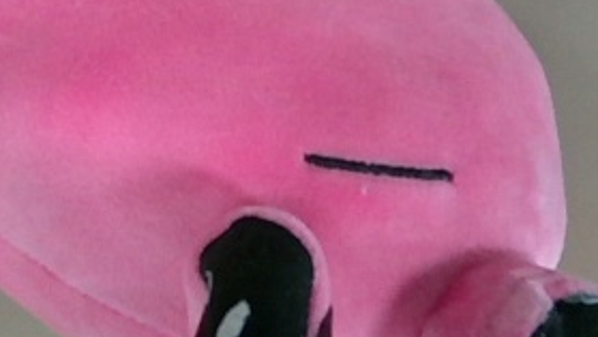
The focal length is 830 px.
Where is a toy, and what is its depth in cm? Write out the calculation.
Pixel: (208, 106)
Edges: (39, 316), (553, 130)
Apparent size = sqrt((553 - 39)^2 + (316 - 130)^2) = 547 px
Physical size ≈ 12.4 cm
Distance = focal length * physical size / apparent size = 830 * 12.4 / 547 = 18.8 cm
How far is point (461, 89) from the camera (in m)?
0.190
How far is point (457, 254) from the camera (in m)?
0.172
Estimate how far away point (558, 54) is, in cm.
58.7
